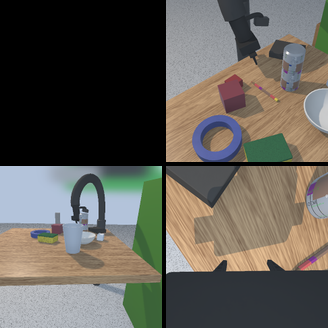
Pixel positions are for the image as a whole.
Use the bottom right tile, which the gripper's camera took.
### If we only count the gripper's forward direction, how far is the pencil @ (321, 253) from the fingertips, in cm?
approximately 3.8 cm

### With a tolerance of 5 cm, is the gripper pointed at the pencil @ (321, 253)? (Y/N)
N

